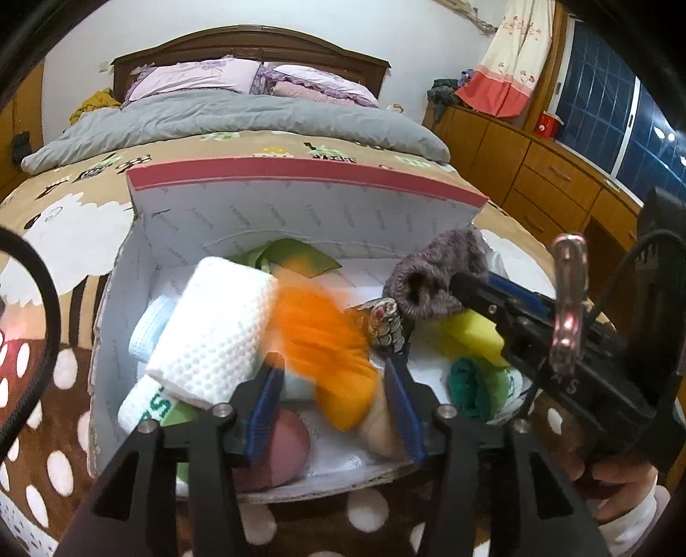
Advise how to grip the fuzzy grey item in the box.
Pinch it gently but firmly.
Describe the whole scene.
A bedroom is seen from behind a black gripper, with an open box of mixed items resting on a patterned bed. Behind it are pillows, a grey cover and a dark wooden headboard. Wooden cabinets, a curtain and a dark window are on the right.
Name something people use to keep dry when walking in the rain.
An umbrella
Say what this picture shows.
A black gripper reaches toward an open white box of assorted small items on a bed.
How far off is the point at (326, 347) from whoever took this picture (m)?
That's 0.118m.
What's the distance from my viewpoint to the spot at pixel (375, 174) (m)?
0.162m from the camera.
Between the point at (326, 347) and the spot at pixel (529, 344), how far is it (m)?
~0.089m
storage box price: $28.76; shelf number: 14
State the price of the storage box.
$28.76
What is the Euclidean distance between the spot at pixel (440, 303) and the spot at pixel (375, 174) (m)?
Approximately 0.094m.
